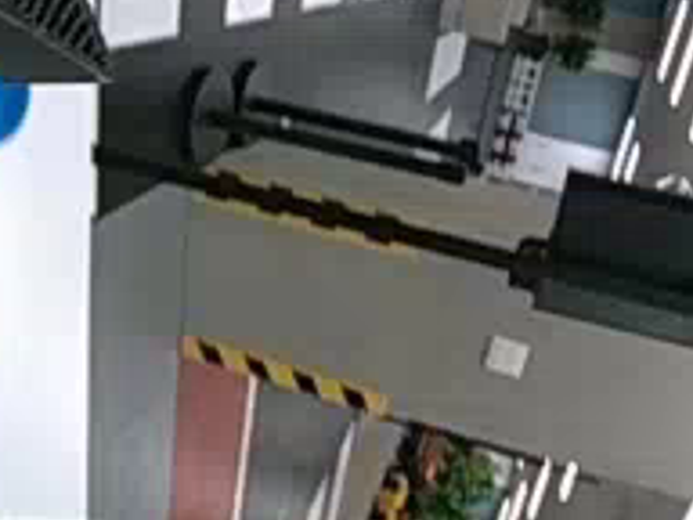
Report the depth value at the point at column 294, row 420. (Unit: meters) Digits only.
4.905
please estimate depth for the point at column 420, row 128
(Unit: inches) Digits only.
272.1
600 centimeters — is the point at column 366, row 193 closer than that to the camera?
yes
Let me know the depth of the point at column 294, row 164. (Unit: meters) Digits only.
2.860
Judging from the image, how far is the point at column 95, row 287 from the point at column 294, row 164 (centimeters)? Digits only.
90.9
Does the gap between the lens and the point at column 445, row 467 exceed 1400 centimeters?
no
